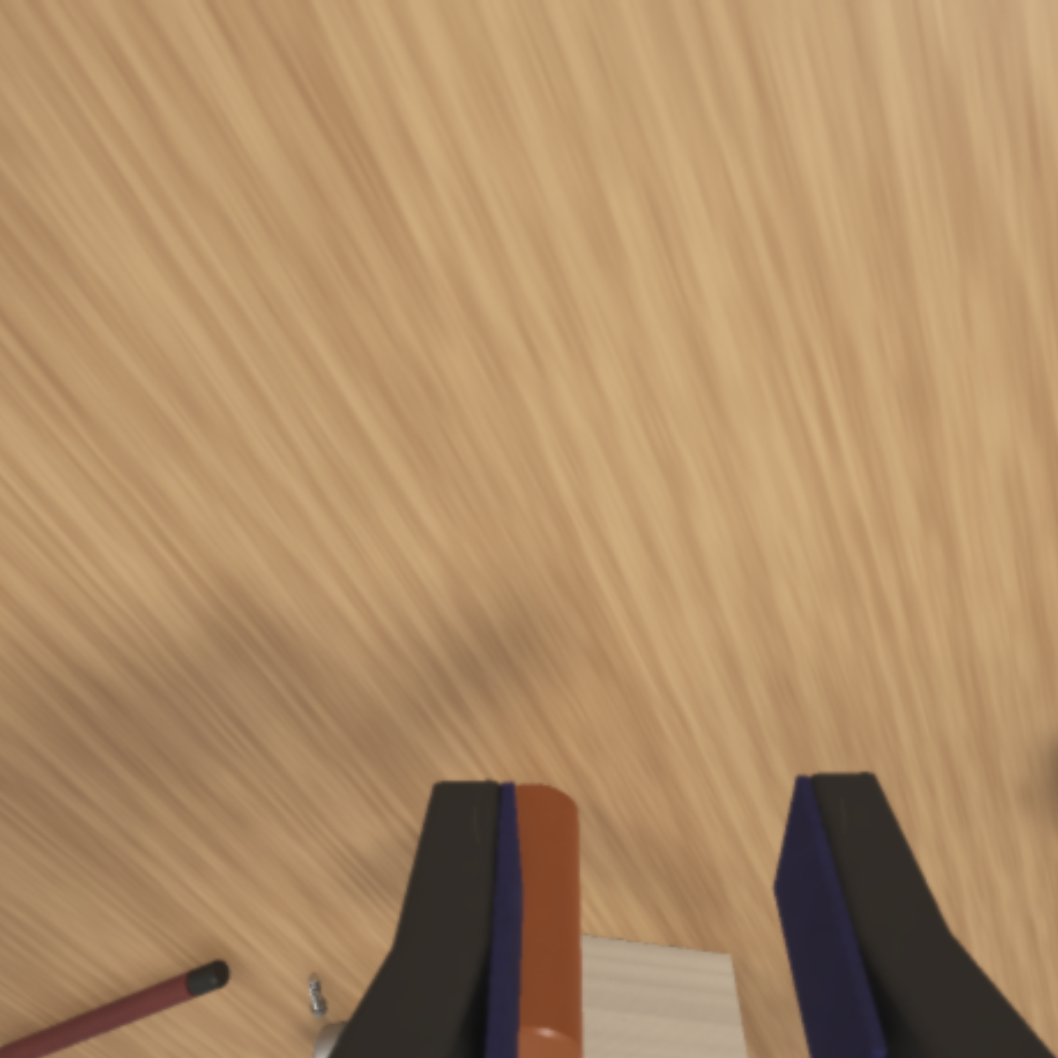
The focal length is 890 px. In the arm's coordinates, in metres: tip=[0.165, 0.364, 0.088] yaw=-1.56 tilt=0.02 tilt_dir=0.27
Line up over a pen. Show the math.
Pen: at (112, 1015)
Where the gripper would land: (623, 545)
Gap right in the image: about -0.142 m
Gap up in the image: about -0.154 m
Image right, in the arm's axes = (cos(yaw), sin(yaw)) = (cos(-1.56), sin(-1.56)) = (0.011, -1.000)
Image up, in the arm's axes = (-sin(yaw), cos(yaw)) = (1.000, 0.011)
Move = gap right * image right + gap up * image up = -0.142 * (0.011, -1.000) + (-0.154) * (1.000, 0.011) = (-0.156, 0.140) m
Target = tip + move = (0.165, 0.364) + (-0.156, 0.140) = (0.009, 0.504) m
Length of the move = sqrt((-0.156)^2 + 0.140^2) = 0.210 m
Lined up before the move (within 0.02 m)? 0.210 >= 0.02, so no
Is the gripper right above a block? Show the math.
Block: at (654, 1031)
Where the gripper would land: (623, 545)
Gap right in the image: about 0.010 m
Gap up in the image: about -0.132 m
Image right, in the arm's axes = (cos(yaw), sin(yaw)) = (cos(-1.56), sin(-1.56)) = (0.011, -1.000)
Image up, in the arm's axes = (-sin(yaw), cos(yaw)) = (1.000, 0.011)
Move = gap right * image right + gap up * image up = 0.010 * (0.011, -1.000) + (-0.132) * (1.000, 0.011) = (-0.132, -0.011) m
Target = tip + move = (0.165, 0.364) + (-0.132, -0.011) = (0.033, 0.353) m
Length of the move = sqrt((-0.132)^2 + (-0.011)^2) = 0.132 m
Lined up (within 0.02 m)? 0.132 >= 0.02, so no
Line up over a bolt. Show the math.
Bolt: at (317, 996)
Where the gripper would land: (623, 545)
Gap right in the image: about -0.084 m
Gap up in the image: about -0.151 m
Image right, in the arm's axes = (cos(yaw), sin(yaw)) = (cos(-1.56), sin(-1.56)) = (0.011, -1.000)
Image up, in the arm's axes = (-sin(yaw), cos(yaw)) = (1.000, 0.011)
Move = gap right * image right + gap up * image up = -0.084 * (0.011, -1.000) + (-0.151) * (1.000, 0.011) = (-0.152, 0.082) m
Target = tip + move = (0.165, 0.364) + (-0.152, 0.082) = (0.013, 0.446) m
Length of the move = sqrt((-0.152)^2 + 0.082^2) = 0.173 m
Lined up before the move (within 0.02 m)? 0.173 >= 0.02, so no
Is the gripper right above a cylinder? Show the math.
Cylinder: at (550, 936)
Where the gripper would land: (623, 545)
Gap right in the image: about -0.015 m
Gap up in the image: about -0.067 m
Image right, in the arm's axes = (cos(yaw), sin(yaw)) = (cos(-1.56), sin(-1.56)) = (0.011, -1.000)
Image up, in the arm's axes = (-sin(yaw), cos(yaw)) = (1.000, 0.011)
Move = gap right * image right + gap up * image up = -0.015 * (0.011, -1.000) + (-0.067) * (1.000, 0.011) = (-0.067, 0.014) m
Target = tip + move = (0.165, 0.364) + (-0.067, 0.014) = (0.098, 0.378) m
Length of the move = sqrt((-0.067)^2 + 0.014^2) = 0.068 m
Lined up (within 0.02 m)? 0.068 >= 0.02, so no
